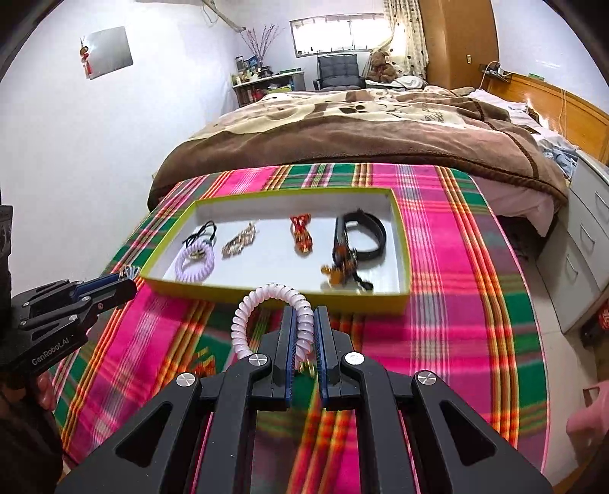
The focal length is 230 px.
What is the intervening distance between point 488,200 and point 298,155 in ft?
2.083

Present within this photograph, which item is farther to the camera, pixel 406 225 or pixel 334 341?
pixel 406 225

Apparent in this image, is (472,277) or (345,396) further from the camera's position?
(472,277)

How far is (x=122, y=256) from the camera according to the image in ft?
1.034

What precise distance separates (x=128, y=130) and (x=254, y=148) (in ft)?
3.891

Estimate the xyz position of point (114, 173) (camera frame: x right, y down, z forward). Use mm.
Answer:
(-1198, -523, 1061)

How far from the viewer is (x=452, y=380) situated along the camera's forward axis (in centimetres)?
13.1

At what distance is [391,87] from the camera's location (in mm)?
1840

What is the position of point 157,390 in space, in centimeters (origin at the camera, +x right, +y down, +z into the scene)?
(-13.4, 12.5, 15.8)

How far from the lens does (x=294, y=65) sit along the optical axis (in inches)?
84.25

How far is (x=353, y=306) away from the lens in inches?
7.10

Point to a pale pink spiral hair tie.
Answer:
(267, 295)

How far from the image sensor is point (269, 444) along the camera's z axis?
0.409ft

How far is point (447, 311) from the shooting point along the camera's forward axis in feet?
0.560

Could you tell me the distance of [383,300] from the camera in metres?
0.168

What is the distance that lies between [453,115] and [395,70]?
5.770 feet

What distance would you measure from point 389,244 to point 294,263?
102mm

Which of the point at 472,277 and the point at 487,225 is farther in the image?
the point at 487,225
